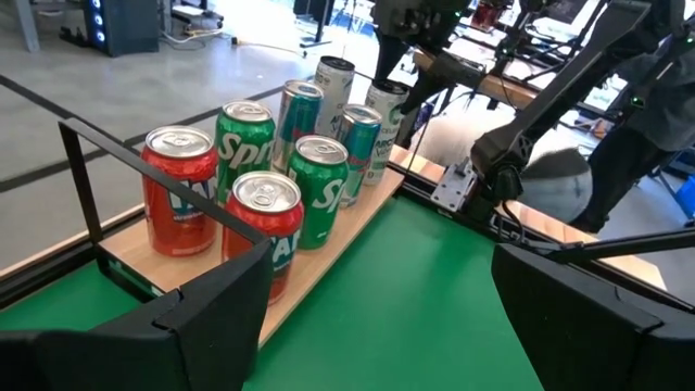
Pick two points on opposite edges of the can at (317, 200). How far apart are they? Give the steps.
True span ≈ 13.0 cm
Edges: (317, 136), (317, 248)
Span in pixels = 248 − 136 = 112 px
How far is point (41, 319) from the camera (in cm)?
33.2
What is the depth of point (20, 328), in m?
0.322
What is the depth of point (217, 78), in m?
3.292
